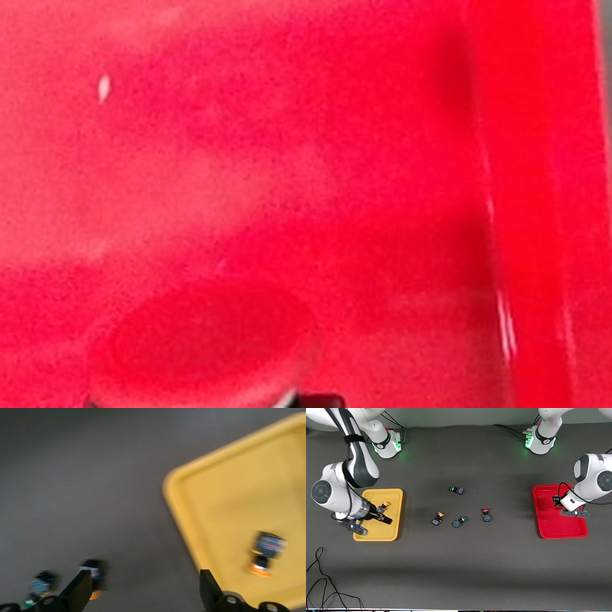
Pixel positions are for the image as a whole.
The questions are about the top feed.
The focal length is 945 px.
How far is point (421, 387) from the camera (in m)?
0.264
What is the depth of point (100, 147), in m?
0.243
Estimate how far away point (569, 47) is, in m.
0.215
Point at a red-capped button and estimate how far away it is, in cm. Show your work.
Location: (202, 356)
Endpoints: (91, 361), (309, 361)
Size in pixels = 309 - 91 = 218 px
Actual size ≈ 3.4 cm
Distance from the camera = focal length × actual size / size in pixels = 945 × 3.4 / 218 = 14.7 cm
